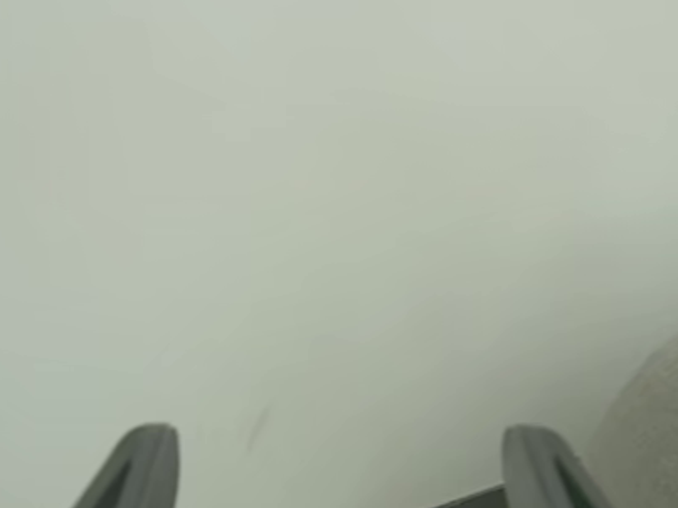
What's the depth of the point at <37, 471> in this frame in m? 0.590
In this picture, how far from the camera is the point at <110, 392> in m? 0.599
distance camera the point at <581, 73>
Report lengths in m. 0.710
Estimate the camera's range to the point at <145, 172>. Report lengths in m. 0.564
